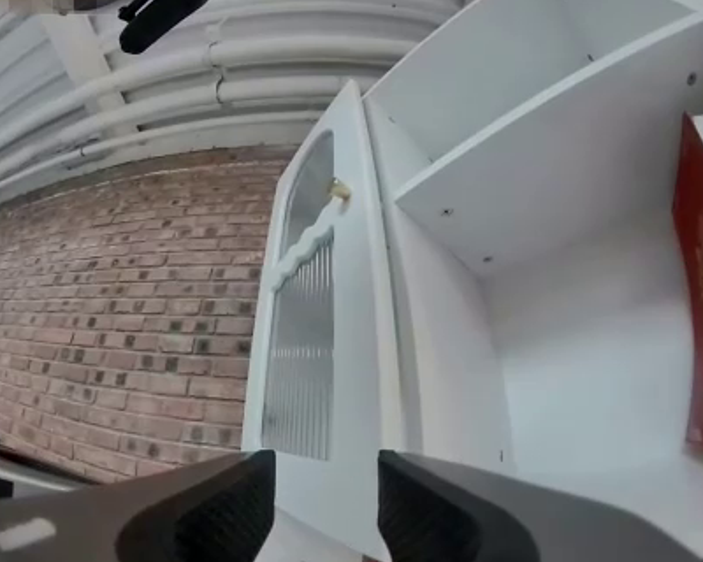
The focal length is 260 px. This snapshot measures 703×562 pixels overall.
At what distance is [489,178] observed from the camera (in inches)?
10.26

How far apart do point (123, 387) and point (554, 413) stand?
3.119 feet

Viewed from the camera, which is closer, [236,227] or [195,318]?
[195,318]

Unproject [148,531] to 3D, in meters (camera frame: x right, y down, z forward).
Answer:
(-0.042, 0.052, 0.031)

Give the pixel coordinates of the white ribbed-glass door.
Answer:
(310,334)

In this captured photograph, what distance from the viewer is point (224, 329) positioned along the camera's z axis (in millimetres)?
673

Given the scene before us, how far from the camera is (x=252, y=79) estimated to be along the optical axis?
2.993 ft

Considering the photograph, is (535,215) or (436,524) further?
(535,215)

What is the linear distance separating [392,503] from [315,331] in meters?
0.219

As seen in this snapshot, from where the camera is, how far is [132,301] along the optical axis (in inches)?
26.98

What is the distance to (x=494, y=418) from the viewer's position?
0.277 metres

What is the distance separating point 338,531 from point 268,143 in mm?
1404

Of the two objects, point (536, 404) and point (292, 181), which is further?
point (292, 181)

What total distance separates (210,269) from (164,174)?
678 millimetres

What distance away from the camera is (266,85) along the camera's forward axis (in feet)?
3.014

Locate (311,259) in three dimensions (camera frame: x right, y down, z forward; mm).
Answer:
(-54, -31, 360)

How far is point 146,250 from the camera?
0.795m

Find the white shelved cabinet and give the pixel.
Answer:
(561,153)

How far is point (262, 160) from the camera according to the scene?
1106 millimetres
